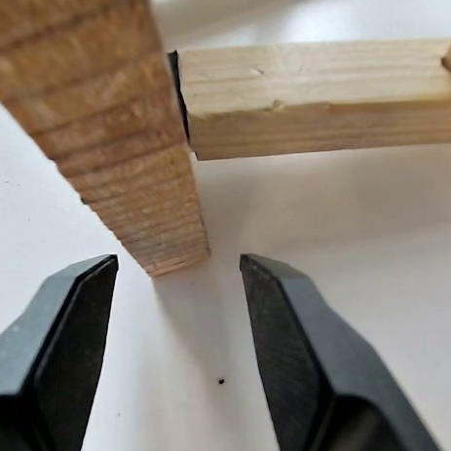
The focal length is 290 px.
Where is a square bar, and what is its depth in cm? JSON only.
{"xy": [321, 97], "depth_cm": 9.4}
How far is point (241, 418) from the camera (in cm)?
9.7
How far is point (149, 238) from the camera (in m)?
0.092
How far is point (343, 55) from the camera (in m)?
0.102
